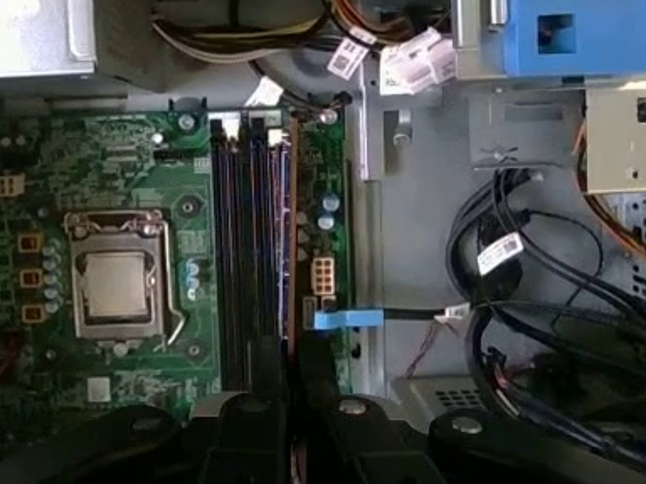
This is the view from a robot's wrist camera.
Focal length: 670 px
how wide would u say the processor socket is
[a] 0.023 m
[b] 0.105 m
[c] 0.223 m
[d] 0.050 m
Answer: d
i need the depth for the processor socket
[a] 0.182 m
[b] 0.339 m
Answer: b
